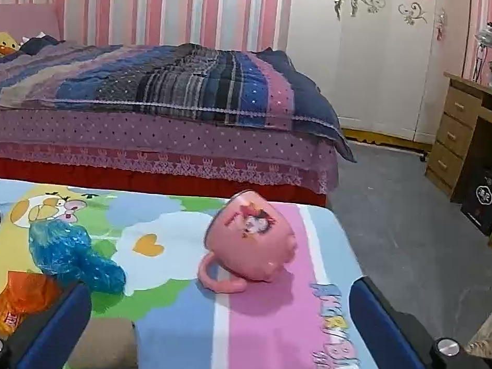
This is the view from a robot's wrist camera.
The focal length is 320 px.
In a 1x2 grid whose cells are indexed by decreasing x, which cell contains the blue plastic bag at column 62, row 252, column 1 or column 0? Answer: Column 1.
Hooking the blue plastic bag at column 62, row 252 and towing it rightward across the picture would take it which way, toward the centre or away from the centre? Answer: Toward the centre.
